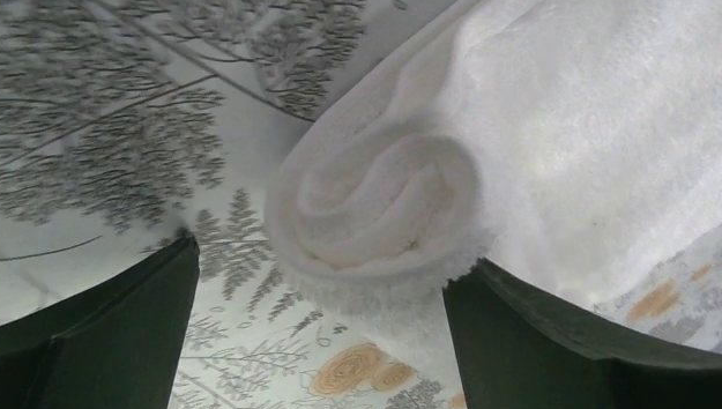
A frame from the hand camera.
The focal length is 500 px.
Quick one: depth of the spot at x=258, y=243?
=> about 6.3 in
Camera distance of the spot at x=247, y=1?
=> about 4.3 in
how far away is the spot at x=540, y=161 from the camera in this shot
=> about 6.7 in
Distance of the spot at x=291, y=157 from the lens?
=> about 5.4 in
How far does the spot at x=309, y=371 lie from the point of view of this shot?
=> about 9.0 in
